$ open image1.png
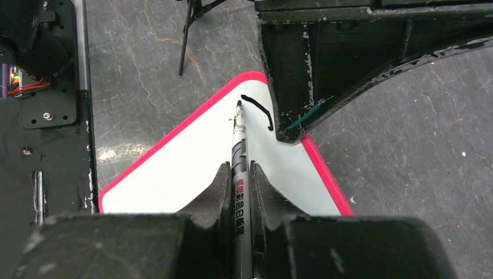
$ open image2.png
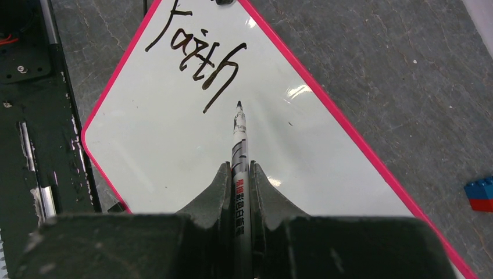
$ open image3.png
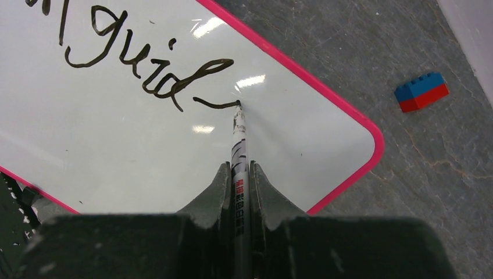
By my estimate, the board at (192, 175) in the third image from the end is 21.5 centimeters from the camera.
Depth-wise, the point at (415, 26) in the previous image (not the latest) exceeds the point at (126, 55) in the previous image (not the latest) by 19.5 centimeters.
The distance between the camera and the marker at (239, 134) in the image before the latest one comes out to 15.6 centimeters.
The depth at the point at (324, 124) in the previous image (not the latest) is 18.6 centimeters.
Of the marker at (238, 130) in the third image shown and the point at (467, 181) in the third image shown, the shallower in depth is the marker at (238, 130) in the third image shown.
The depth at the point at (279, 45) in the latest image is 38.1 centimeters.
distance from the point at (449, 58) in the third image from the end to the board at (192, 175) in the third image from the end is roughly 48.2 centimeters
